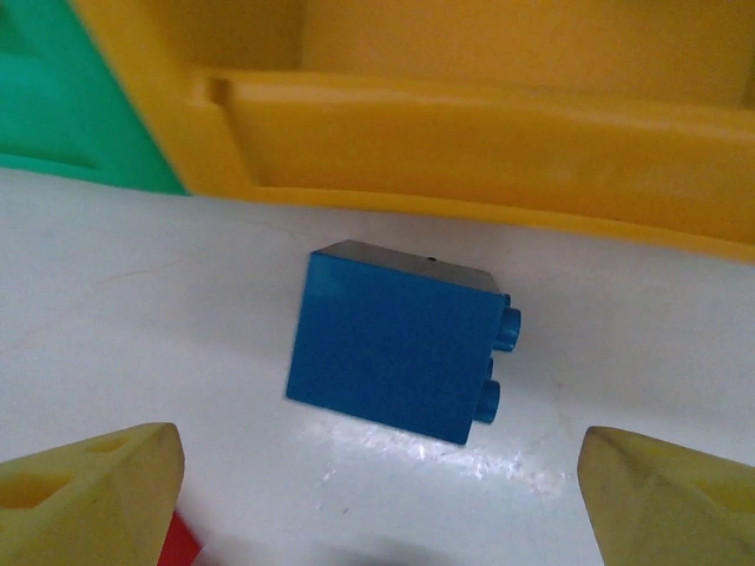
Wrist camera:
Along the gripper frame's vertical axis, how far is the blue lego at column 399, row 330 from where the gripper points?
up: 2.4cm
how far forward along the gripper's pointing direction is the blue lego at column 399, row 330 relative to the finger tips
around 0.6cm
